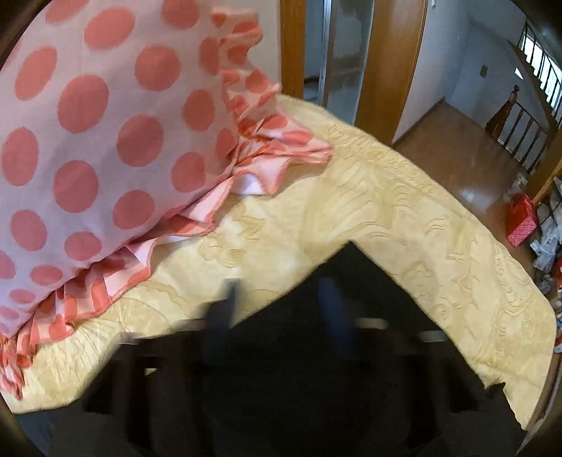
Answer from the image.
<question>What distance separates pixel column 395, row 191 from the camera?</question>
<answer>About 14.9 centimetres.</answer>
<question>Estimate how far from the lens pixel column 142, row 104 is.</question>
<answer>Roughly 8.0 centimetres.</answer>
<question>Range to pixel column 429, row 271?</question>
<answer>Estimated at 11.5 centimetres.</answer>
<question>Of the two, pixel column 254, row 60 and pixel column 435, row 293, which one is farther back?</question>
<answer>Pixel column 254, row 60, I'd say.</answer>
